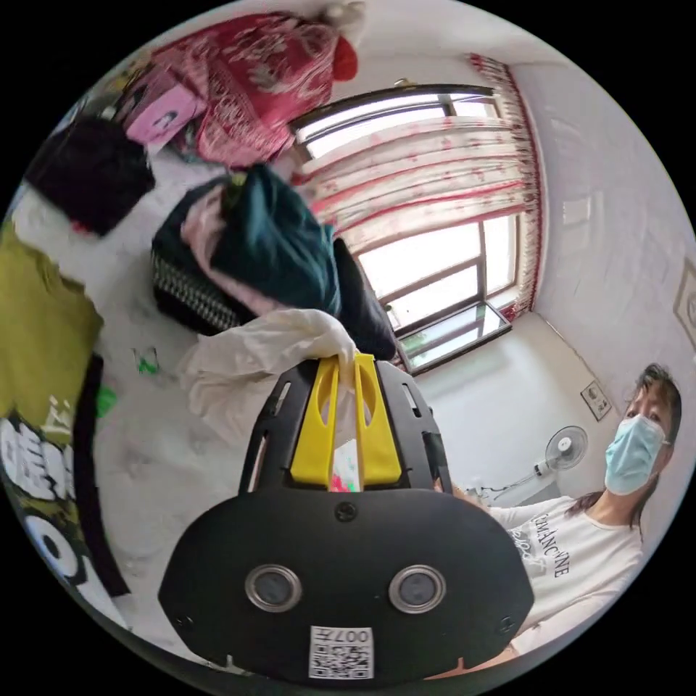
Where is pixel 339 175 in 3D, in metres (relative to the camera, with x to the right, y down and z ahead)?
(-0.102, -1.667, 1.466)

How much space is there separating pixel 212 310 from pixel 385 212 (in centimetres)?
207.6

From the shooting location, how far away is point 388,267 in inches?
101.53

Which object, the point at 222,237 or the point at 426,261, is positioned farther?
the point at 426,261

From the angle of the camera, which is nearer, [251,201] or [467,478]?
[251,201]

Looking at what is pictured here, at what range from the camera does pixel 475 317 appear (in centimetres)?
315.5

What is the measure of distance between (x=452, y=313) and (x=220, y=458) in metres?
3.585

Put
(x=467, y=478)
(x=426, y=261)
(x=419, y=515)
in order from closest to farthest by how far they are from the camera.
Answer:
(x=419, y=515) < (x=467, y=478) < (x=426, y=261)

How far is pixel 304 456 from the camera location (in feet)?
0.216

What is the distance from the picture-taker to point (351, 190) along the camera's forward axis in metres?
1.585

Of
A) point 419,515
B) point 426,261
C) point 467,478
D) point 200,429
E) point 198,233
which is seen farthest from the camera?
point 426,261

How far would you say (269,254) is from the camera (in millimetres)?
301

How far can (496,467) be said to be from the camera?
1.992 meters

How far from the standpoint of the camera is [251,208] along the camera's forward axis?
0.263m

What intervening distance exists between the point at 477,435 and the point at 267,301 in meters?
3.036

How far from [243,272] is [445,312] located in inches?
135.83

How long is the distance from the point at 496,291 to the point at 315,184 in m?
3.354

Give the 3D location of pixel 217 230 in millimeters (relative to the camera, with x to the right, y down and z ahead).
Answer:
(-206, -189, 240)

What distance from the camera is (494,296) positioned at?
3.075 m

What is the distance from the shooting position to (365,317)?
627 mm

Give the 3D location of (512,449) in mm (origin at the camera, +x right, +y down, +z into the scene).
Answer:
(2148, 1262, 2014)

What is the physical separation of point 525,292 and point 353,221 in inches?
118.34

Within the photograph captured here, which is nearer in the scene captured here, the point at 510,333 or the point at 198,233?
the point at 198,233
